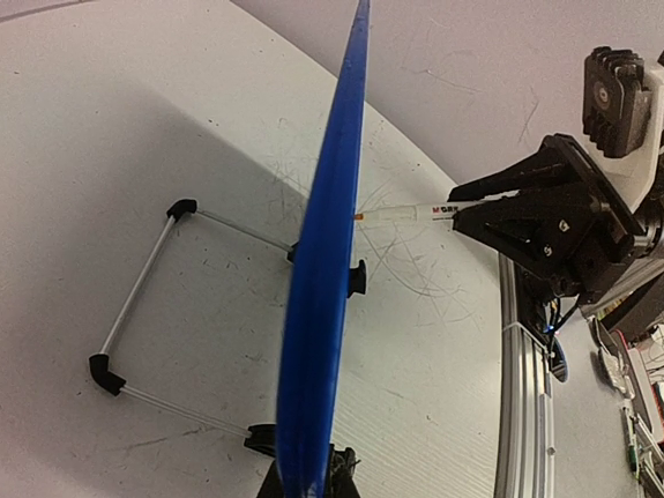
lateral gap to the white marker @ column 425, row 213 - right 2.6 inches
up-down alignment to the white marker @ column 425, row 213, tool frame - up 0.9 inches
the white marker @ column 425, row 213 camera distance - 8.6 inches
